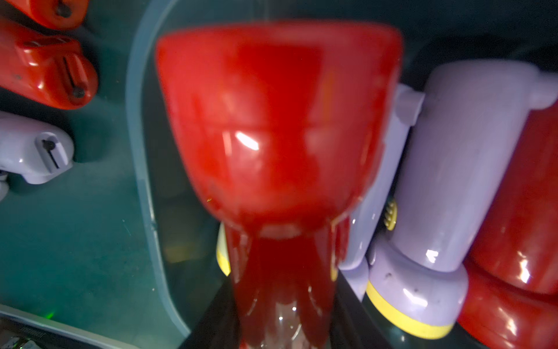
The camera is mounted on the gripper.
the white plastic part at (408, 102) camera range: 8.3cm
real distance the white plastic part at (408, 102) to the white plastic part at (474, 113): 2.4cm
